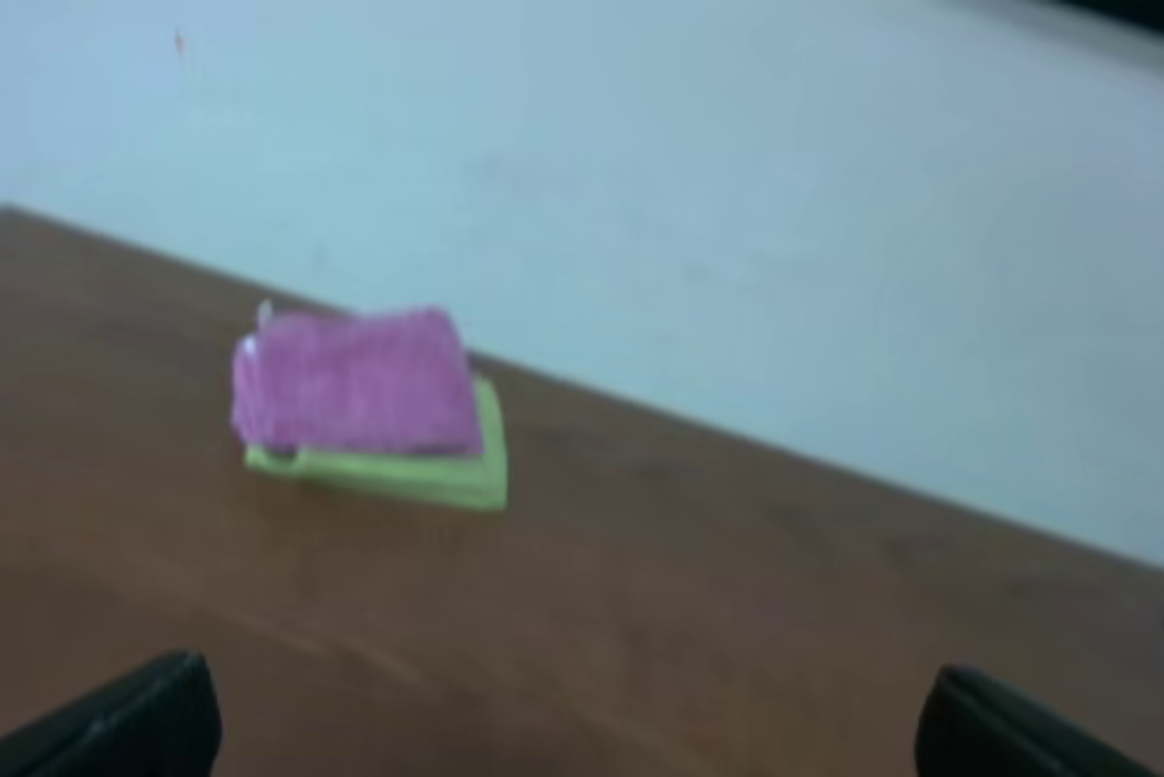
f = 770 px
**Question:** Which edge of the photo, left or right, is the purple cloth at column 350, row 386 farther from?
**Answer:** right

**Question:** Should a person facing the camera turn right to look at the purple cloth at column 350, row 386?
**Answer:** yes

